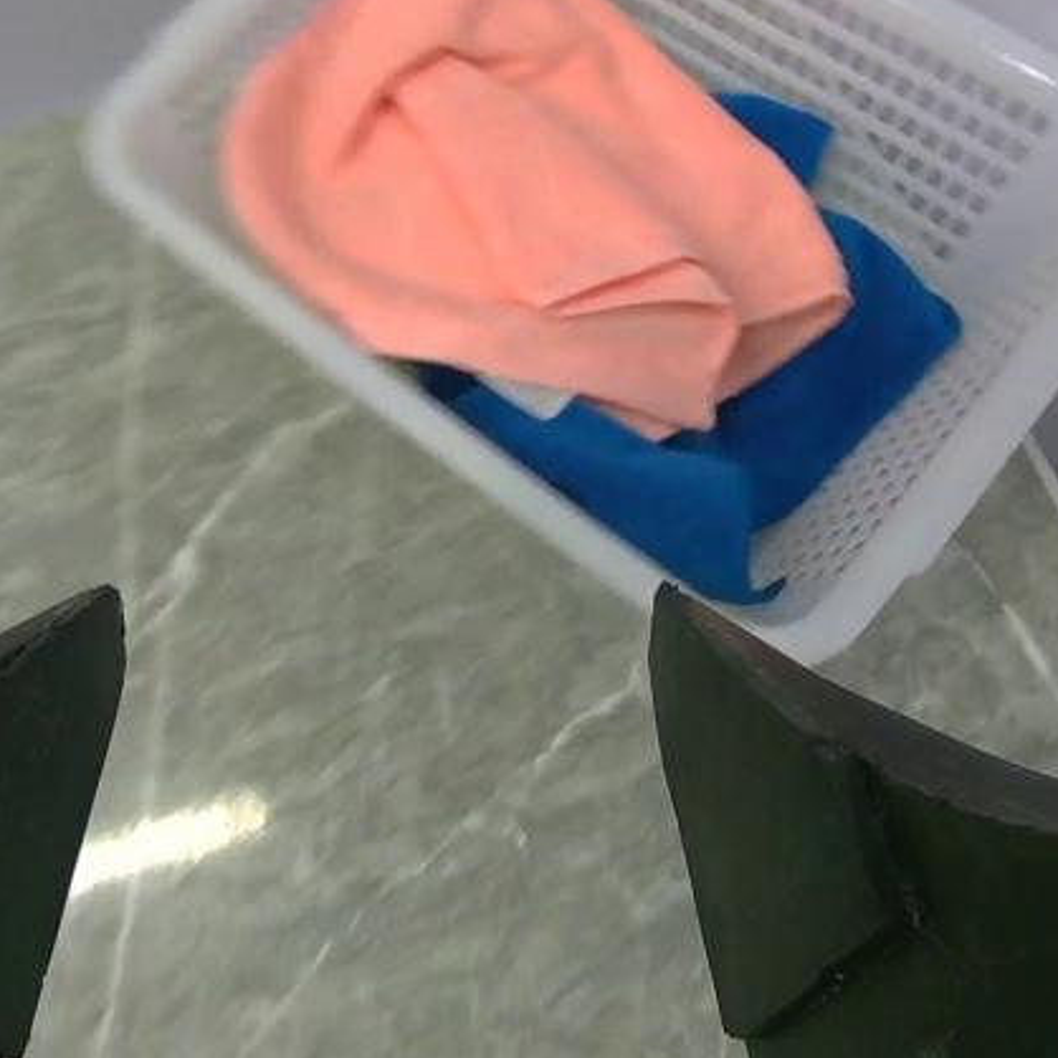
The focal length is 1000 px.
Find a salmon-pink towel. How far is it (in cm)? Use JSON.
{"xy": [474, 163], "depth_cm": 40.1}
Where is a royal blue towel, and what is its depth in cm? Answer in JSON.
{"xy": [687, 499], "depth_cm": 33.1}
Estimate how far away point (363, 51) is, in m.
0.44
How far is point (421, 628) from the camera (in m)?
0.43
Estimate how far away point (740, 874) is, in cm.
10.6
